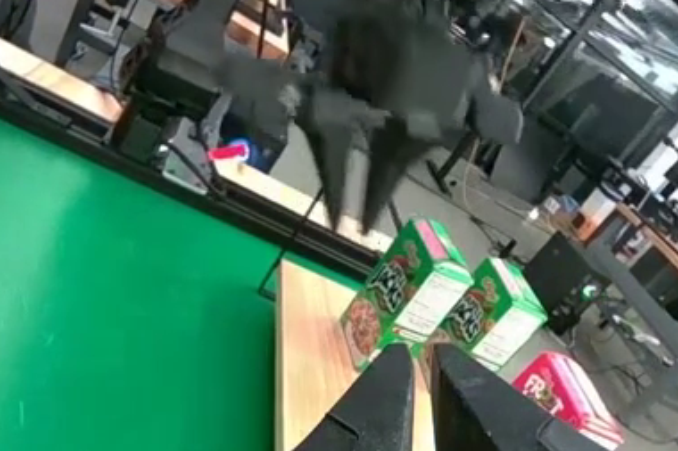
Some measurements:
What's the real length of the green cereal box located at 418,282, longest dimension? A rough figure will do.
A ruler laid along the green cereal box located at 418,282 would read about 13 centimetres.

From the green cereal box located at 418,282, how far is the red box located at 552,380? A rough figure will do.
The 3D distance between the green cereal box located at 418,282 and the red box located at 552,380 comes to 12 centimetres.

